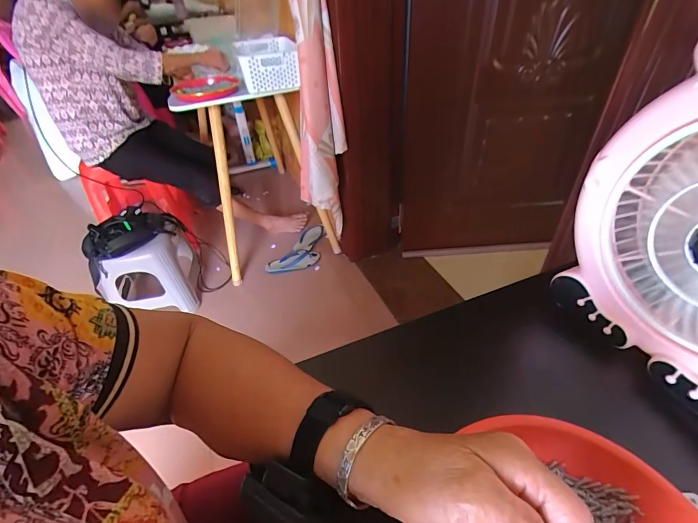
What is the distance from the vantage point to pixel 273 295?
1.75 metres

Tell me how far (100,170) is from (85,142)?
12.2cm

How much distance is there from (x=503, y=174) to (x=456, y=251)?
394mm

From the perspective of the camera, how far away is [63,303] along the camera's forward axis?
9.20 inches

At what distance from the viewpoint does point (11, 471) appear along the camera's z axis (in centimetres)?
17.4

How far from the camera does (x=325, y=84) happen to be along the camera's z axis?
1019mm

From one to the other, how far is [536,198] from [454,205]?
325 millimetres

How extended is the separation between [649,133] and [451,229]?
139.7 centimetres

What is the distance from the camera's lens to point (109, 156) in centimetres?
133.2

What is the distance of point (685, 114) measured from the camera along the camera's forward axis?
26.7cm

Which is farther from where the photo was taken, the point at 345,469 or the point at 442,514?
the point at 345,469

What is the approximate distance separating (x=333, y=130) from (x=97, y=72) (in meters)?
0.81

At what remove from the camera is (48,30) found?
1.08 meters

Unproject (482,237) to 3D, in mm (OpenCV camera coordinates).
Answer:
(593, -106, 1619)

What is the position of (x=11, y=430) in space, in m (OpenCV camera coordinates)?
(-0.161, 0.080, 0.174)

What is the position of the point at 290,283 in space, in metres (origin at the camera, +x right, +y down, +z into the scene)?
(-0.282, 0.105, 1.750)

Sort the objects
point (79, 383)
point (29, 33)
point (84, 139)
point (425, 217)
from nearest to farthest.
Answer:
point (79, 383), point (29, 33), point (84, 139), point (425, 217)

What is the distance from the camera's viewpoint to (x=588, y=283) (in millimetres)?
367

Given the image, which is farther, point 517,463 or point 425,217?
point 425,217

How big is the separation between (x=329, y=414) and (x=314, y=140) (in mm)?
1089

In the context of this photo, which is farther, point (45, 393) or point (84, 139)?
point (84, 139)

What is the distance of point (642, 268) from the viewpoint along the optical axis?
376 mm

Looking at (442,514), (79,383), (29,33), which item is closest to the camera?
(442,514)
